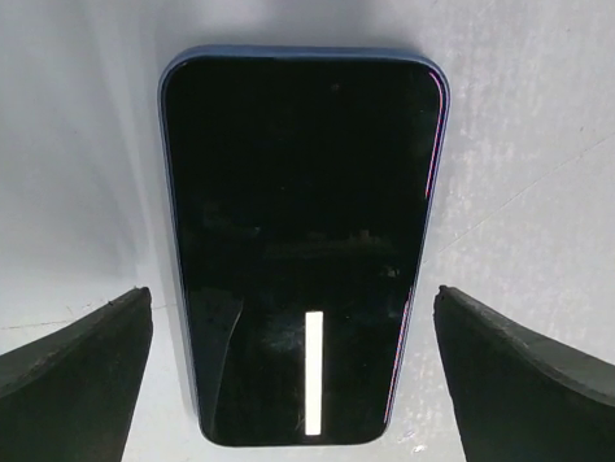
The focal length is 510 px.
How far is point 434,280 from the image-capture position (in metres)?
0.164

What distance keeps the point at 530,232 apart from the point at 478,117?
0.044 m

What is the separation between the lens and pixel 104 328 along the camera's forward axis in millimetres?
109

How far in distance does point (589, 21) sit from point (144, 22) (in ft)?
0.353

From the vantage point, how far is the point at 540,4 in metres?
0.122

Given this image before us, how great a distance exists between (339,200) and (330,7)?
1.89 inches

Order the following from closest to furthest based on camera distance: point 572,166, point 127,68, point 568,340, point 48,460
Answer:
1. point 48,460
2. point 127,68
3. point 572,166
4. point 568,340

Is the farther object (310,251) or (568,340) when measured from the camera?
(568,340)

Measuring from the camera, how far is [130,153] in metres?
0.135

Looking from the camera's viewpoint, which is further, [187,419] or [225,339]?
[187,419]

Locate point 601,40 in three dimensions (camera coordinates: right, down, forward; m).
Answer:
(0.074, -0.048, 0.128)

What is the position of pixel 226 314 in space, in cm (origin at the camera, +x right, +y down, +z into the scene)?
(-2.5, 2.6, 15.7)

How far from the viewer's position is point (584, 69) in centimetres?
13.1

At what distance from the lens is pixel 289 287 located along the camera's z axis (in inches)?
6.01

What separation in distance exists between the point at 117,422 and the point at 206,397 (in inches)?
2.41

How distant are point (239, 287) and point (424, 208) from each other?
5.9cm

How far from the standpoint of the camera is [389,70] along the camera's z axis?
0.394 feet

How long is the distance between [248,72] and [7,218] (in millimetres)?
83

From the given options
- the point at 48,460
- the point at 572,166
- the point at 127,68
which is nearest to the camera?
the point at 48,460

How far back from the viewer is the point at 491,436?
0.348 feet

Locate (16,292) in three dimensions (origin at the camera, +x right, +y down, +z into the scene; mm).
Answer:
(-91, 19, 155)

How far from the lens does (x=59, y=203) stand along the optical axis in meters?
0.140

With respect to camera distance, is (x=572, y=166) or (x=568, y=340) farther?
(x=568, y=340)
